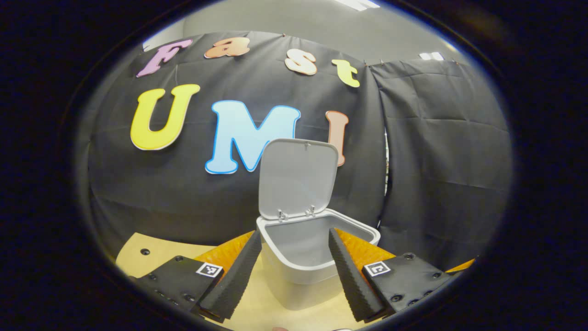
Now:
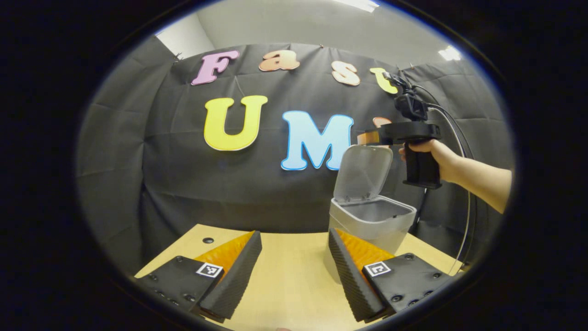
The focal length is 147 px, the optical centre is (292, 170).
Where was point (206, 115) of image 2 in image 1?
[136, 109]
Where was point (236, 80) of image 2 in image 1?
[176, 69]
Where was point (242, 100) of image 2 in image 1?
[173, 90]
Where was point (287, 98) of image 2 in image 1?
[223, 87]
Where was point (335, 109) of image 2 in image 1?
[279, 100]
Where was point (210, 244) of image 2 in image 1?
[145, 259]
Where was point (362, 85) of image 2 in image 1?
[319, 75]
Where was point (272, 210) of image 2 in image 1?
[201, 222]
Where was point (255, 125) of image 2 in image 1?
[180, 118]
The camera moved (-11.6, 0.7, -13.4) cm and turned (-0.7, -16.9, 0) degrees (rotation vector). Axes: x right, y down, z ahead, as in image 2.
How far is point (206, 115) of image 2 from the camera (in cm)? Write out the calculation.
In image 1: (136, 109)
Lens distortion: too large to triangulate
Estimated depth ≈ 63.1 cm
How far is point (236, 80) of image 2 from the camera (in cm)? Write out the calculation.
In image 1: (176, 69)
Lens distortion: too large to triangulate
Estimated depth ≈ 63.3 cm
